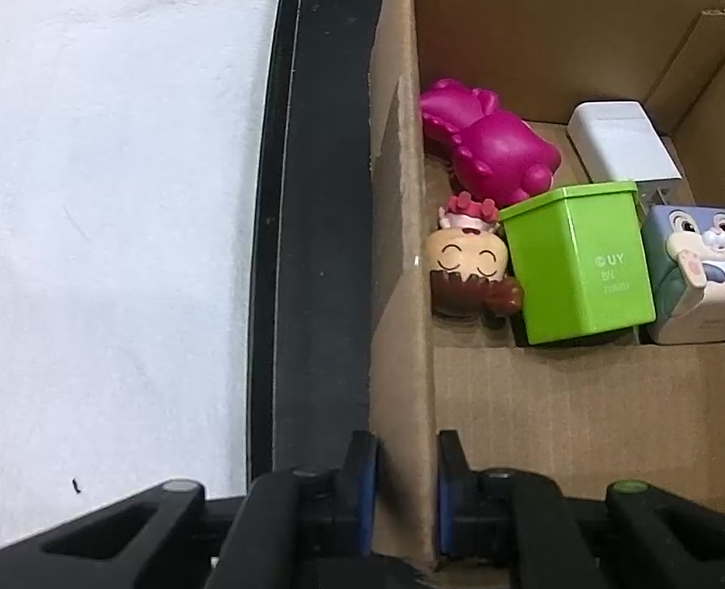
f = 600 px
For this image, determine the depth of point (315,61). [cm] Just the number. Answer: 29.1
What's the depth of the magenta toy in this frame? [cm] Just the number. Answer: 21.7
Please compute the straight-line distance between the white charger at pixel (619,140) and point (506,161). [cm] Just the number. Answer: 6.5
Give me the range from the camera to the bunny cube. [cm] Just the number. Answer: 19.2
